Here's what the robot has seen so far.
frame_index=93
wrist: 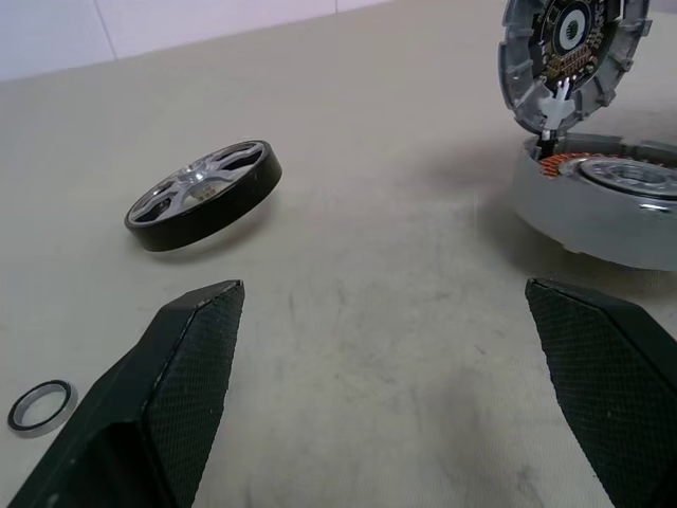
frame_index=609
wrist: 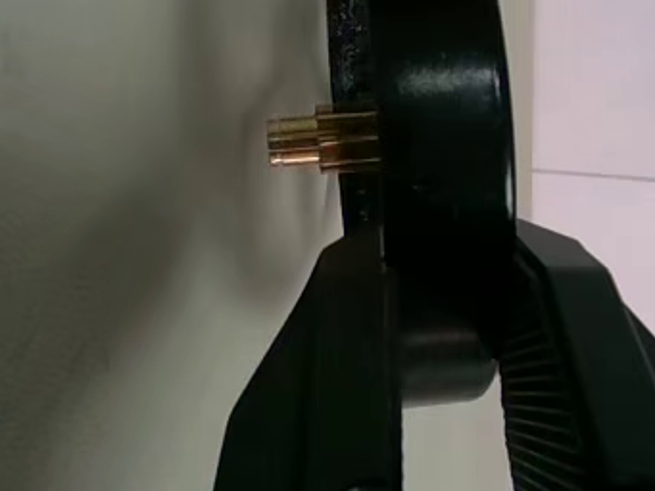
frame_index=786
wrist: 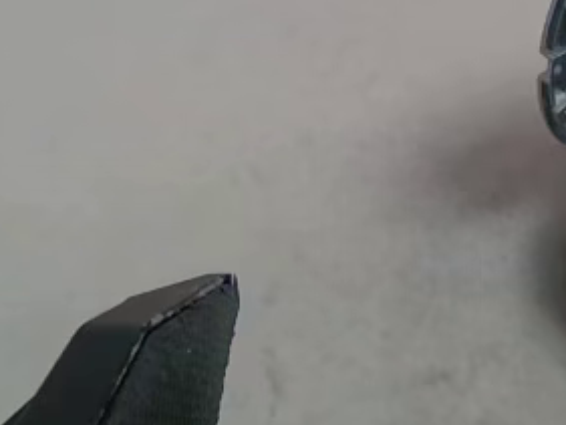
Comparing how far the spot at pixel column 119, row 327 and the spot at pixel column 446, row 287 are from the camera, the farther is the spot at pixel column 446, row 287.
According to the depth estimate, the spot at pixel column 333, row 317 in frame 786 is 20.7 centimetres from the camera.
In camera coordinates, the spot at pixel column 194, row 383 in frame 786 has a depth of 8.9 centimetres.
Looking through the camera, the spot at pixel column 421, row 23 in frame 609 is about 8.0 centimetres away.
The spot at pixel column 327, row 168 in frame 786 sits 24.7 centimetres from the camera.
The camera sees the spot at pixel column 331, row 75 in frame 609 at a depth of 15.5 centimetres.
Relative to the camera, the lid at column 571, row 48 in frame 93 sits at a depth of 16.7 centimetres.
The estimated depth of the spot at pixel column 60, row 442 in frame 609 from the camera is 9.4 centimetres.
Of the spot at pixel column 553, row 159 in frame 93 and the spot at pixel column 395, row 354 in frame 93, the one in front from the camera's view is the spot at pixel column 395, row 354 in frame 93.
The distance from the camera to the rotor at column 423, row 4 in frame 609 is 8.1 centimetres.
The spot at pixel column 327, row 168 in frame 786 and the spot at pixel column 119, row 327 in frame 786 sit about 17.2 centimetres from each other.
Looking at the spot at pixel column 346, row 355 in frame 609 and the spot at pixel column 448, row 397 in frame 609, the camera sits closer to the spot at pixel column 346, row 355 in frame 609.
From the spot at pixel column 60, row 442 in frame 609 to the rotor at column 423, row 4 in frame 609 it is 6.7 centimetres.
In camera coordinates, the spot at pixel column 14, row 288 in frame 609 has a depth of 8.6 centimetres.
